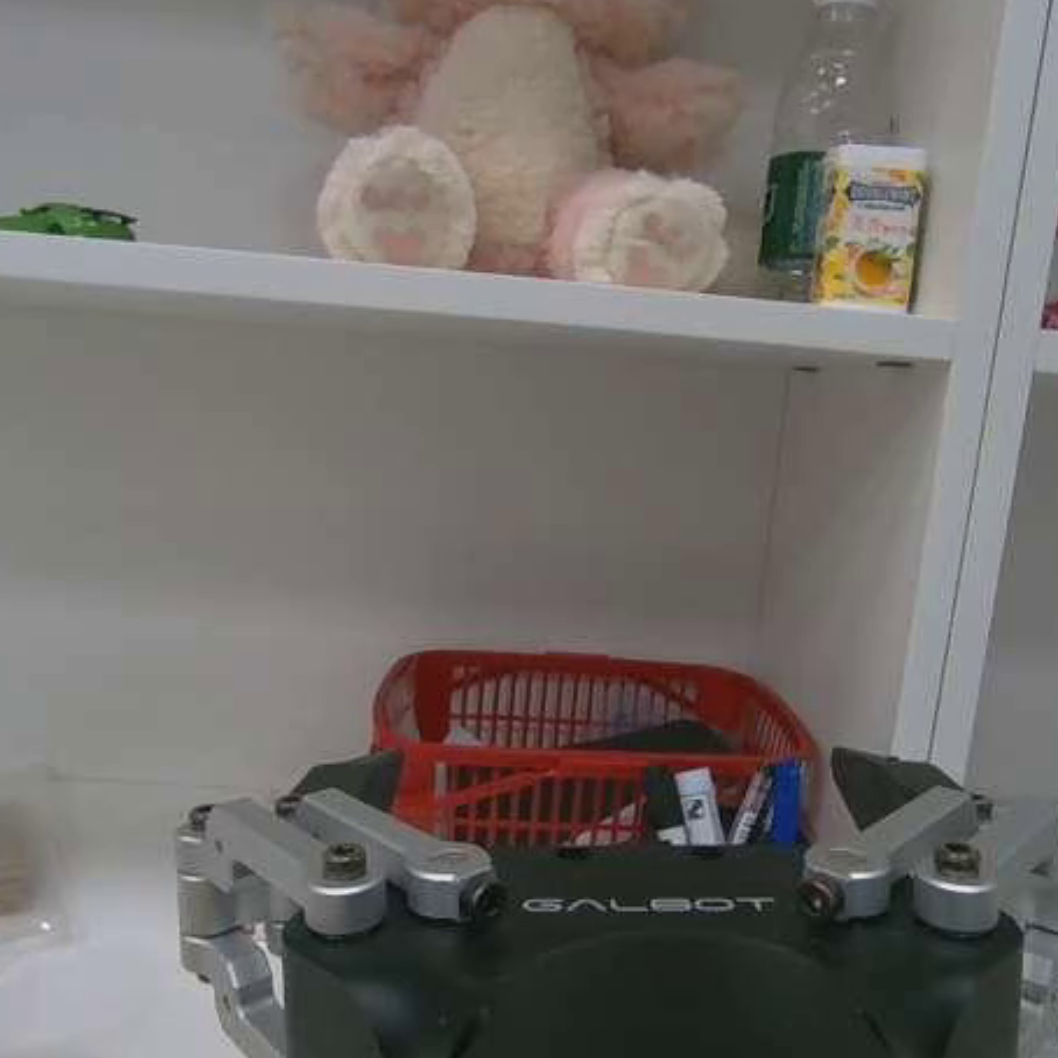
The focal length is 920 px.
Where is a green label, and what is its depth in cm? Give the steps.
Position in the image: (793, 182)
Opposite edges: (787, 268), (798, 152)
Size in the image = √((798 − 787)² + (268 − 152)²) = 117 px
True size ≈ 5.8 cm
Depth = focal length × true size / size in the image = 920 × 5.8 / 117 = 45.6 cm
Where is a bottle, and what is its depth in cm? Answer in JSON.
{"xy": [835, 101], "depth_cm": 47.2}
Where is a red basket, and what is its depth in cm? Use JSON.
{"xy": [513, 788], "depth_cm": 47.4}
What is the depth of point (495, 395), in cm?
62.3
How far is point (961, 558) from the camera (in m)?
0.417
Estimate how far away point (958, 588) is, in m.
0.419
